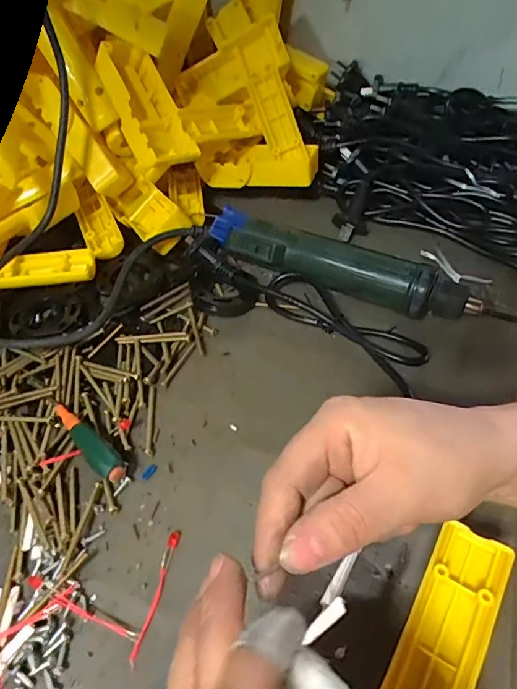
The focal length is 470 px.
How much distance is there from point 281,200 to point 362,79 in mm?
165

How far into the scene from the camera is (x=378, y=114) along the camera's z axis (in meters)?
0.48

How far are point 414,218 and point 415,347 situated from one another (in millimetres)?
160

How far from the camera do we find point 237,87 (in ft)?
1.53

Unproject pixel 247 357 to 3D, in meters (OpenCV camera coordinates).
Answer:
(-0.009, 0.010, 0.369)

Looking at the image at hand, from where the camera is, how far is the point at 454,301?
1.192 ft

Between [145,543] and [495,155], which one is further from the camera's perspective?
[495,155]

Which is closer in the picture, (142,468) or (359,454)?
(359,454)

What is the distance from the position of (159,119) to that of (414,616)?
1.380 feet

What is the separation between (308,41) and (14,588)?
57.3cm

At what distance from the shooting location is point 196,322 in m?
0.39

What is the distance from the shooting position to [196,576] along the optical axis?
10.46 inches

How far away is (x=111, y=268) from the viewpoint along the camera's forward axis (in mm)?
416

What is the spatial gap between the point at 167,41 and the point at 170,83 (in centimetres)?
3.6

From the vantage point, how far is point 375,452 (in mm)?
190

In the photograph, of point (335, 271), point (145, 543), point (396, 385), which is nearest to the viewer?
point (145, 543)

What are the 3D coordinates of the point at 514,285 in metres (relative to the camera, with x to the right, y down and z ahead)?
(0.219, -0.050, 0.404)

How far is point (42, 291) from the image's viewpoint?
0.40 meters

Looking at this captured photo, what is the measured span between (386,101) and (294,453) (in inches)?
16.87

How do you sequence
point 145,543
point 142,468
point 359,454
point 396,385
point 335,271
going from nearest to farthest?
point 359,454 → point 145,543 → point 142,468 → point 396,385 → point 335,271

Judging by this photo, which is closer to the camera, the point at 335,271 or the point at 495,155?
the point at 335,271

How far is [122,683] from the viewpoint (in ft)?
0.77

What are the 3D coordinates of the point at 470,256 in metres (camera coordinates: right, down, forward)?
(0.193, -0.080, 0.430)
